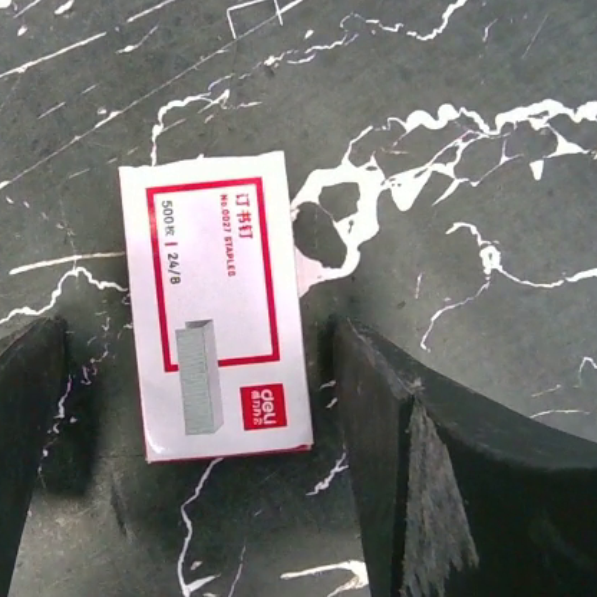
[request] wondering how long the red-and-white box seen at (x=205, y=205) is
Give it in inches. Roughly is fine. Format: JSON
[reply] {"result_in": 3}
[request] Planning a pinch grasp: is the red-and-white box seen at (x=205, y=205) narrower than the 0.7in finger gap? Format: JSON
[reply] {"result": false}
